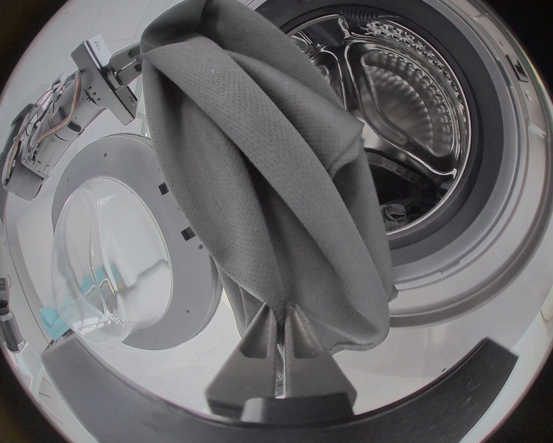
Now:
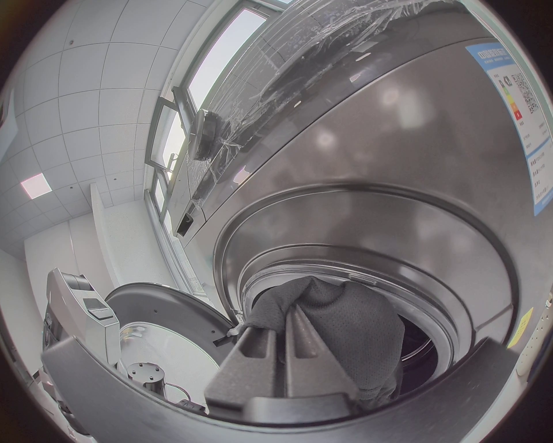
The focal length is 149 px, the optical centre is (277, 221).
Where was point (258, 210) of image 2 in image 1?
out of view
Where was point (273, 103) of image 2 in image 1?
out of view
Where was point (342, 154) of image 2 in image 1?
out of view
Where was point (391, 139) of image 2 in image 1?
out of view
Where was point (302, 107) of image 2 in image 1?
out of view
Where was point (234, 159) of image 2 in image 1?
out of view
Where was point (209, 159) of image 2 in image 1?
out of view
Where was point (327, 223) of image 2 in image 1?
out of view
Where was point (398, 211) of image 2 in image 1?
out of view
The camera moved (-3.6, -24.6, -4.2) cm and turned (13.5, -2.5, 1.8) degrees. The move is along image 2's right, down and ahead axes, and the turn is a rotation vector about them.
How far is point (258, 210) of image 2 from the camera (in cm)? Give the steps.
Match in image 1: out of view, so can't triangulate
Depth by eye ≈ 14.4 cm
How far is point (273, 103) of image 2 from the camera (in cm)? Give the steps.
Match in image 1: out of view, so can't triangulate
Depth by eye ≈ 8.7 cm
